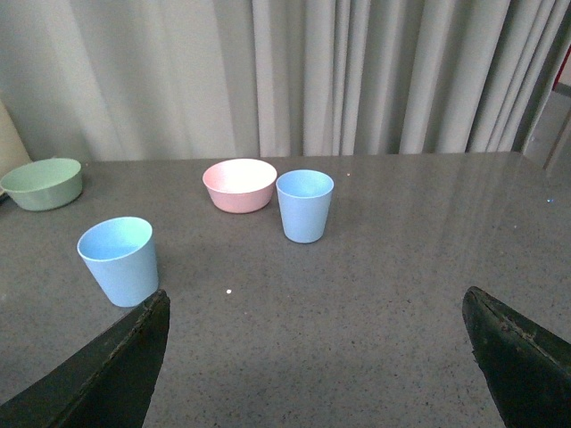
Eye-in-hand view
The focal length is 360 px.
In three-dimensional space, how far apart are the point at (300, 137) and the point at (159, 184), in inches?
11.8 in
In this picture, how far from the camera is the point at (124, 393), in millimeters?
76 mm
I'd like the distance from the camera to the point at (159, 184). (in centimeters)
66.2 cm
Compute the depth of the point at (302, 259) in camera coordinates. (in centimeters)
47.2 cm
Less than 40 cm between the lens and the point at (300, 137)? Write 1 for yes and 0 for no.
0
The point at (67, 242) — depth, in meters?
0.506 m
